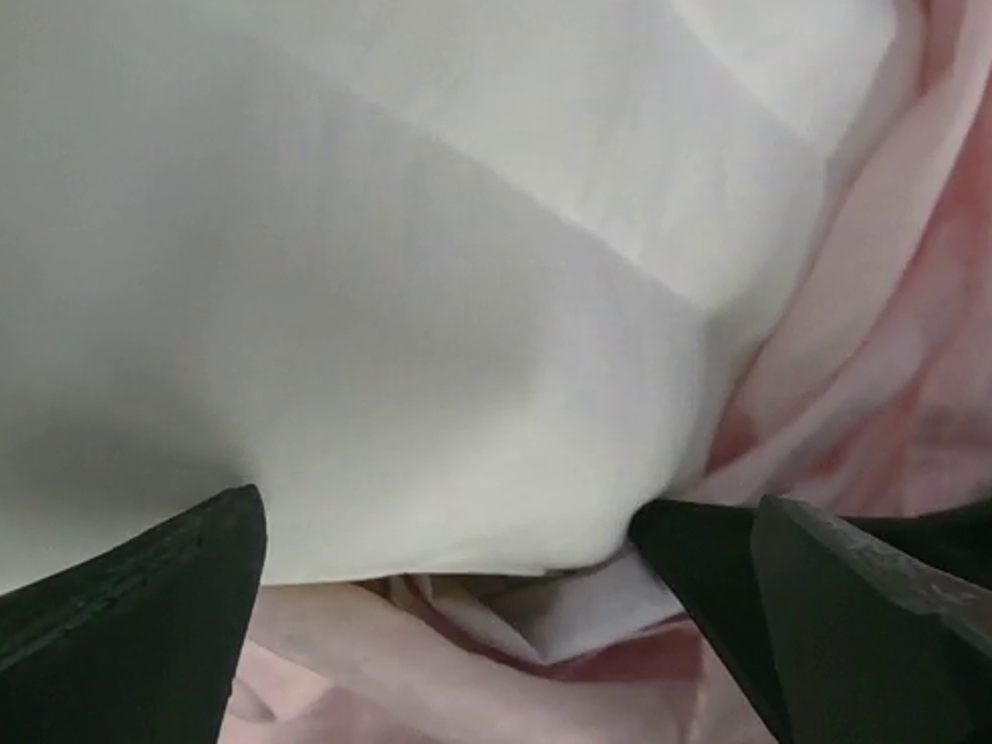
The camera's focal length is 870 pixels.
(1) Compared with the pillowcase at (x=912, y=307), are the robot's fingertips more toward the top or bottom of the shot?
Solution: bottom
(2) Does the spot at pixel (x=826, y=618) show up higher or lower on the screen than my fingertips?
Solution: lower
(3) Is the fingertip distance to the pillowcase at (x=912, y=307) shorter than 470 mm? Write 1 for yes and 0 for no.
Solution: 1
